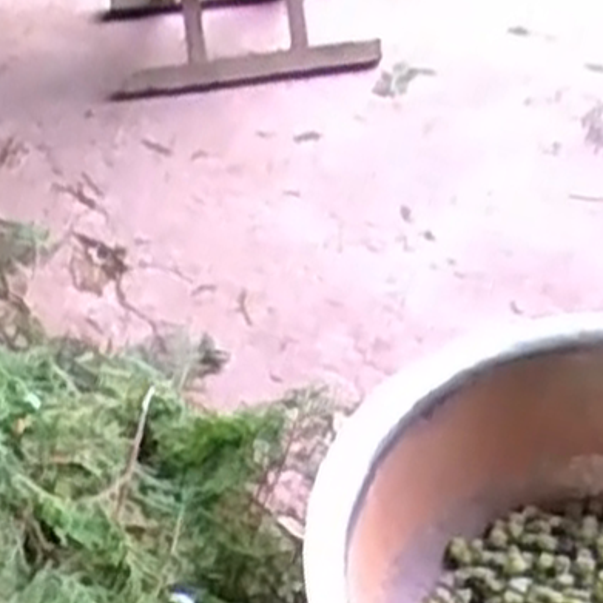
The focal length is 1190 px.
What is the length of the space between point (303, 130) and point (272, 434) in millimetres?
566

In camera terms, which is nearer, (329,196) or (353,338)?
(353,338)

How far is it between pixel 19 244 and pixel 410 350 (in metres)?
0.398

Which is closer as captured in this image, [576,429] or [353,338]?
[576,429]

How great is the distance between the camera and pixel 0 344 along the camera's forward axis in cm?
100.5

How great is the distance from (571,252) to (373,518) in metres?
0.461

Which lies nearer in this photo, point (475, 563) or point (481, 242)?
point (475, 563)

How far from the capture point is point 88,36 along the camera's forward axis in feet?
4.898

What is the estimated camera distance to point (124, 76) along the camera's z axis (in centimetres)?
140.1

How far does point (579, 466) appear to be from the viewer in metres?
0.918

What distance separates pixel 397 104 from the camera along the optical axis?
4.458 feet

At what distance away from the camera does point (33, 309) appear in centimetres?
111.8

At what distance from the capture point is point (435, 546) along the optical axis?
34.89 inches

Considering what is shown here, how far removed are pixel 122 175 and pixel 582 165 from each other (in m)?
0.487

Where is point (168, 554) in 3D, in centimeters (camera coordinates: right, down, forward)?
(-9.2, 17.7, 81.8)

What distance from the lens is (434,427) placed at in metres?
0.856

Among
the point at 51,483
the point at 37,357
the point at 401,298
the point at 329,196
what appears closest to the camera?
the point at 51,483

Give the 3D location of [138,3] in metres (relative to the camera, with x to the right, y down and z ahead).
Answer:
(-0.213, -0.385, 1.559)

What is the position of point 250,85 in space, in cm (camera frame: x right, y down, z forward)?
(-6.0, -25.1, 140.6)

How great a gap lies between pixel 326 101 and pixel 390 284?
0.326m

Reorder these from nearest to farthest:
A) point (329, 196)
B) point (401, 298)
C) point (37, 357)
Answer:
point (37, 357)
point (401, 298)
point (329, 196)

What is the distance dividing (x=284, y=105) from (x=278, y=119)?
0.029m

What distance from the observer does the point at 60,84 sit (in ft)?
4.639
